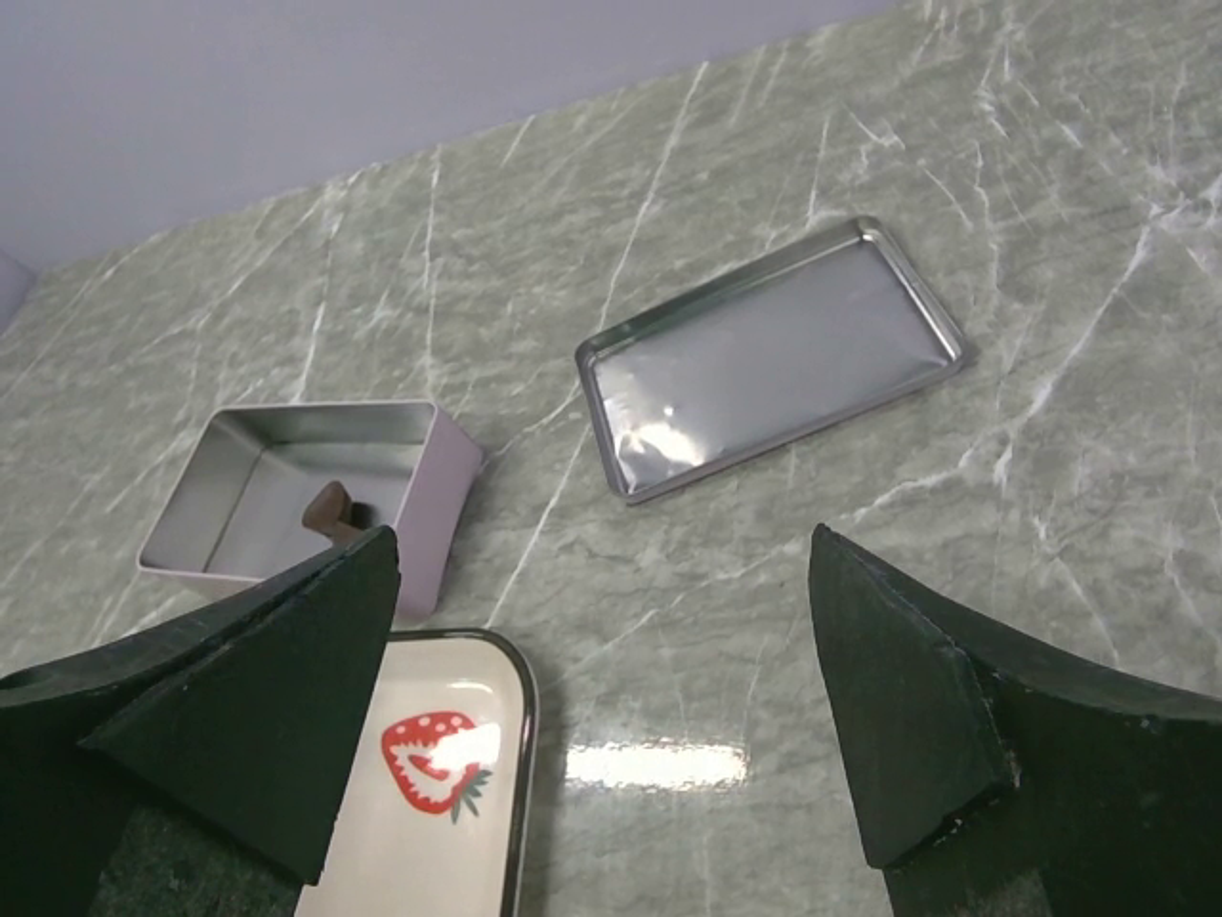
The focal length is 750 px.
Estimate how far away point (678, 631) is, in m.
0.355
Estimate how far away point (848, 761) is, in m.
0.120
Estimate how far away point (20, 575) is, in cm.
56.8
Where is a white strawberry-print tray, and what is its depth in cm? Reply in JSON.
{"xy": [430, 826], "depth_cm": 34.6}
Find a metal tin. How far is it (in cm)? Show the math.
Position in the image: (825, 329)
Edges: (595, 423), (927, 287)
Size in pixels = √((927 - 595)² + (423 - 287)²) = 359 px
Physical size ≈ 19.6 cm
Depth = focal length · physical size / size in pixels = 750 · 19.6 / 359 = 40.9 cm
